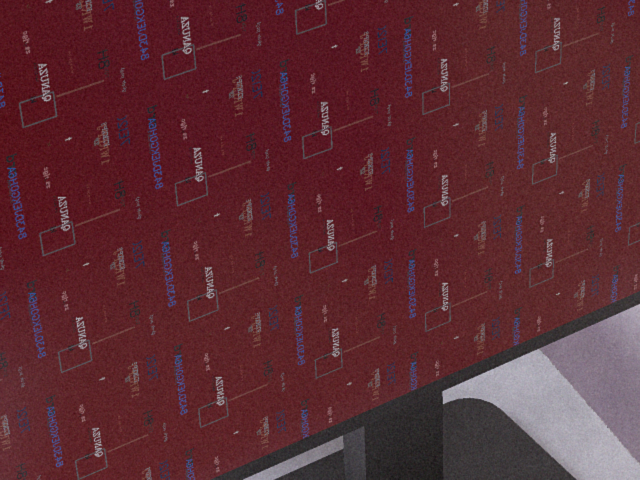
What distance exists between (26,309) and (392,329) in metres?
0.234

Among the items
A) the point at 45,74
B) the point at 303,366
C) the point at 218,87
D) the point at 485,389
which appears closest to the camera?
the point at 45,74

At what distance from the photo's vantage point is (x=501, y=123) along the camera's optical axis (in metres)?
1.048

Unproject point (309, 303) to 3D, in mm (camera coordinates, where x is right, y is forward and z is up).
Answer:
(-6, 1038, -34)

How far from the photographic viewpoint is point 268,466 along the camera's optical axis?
108.6 centimetres

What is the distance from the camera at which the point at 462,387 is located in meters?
1.306

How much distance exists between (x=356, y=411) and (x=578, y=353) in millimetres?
664

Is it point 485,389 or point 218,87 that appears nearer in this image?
point 218,87

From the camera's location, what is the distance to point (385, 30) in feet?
3.187

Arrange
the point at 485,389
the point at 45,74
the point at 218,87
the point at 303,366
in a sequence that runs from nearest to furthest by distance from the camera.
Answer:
the point at 45,74 → the point at 218,87 → the point at 303,366 → the point at 485,389

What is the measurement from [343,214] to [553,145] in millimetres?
137

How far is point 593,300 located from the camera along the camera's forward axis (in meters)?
1.166

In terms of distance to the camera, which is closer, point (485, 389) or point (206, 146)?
point (206, 146)

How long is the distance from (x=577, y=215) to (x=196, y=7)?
0.313m

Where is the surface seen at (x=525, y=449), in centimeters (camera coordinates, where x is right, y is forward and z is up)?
(13.1, 123.9, -13.4)

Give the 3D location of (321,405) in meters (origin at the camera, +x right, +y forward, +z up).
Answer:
(0.001, 1.083, -0.092)

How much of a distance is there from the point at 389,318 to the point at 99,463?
18.1 cm

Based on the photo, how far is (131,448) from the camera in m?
1.021

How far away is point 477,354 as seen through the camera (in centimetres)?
113.3

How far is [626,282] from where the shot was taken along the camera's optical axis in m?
1.174

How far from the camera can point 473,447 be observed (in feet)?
4.077

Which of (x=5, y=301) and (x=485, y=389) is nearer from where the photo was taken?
(x=5, y=301)

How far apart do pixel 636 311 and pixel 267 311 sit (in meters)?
0.646
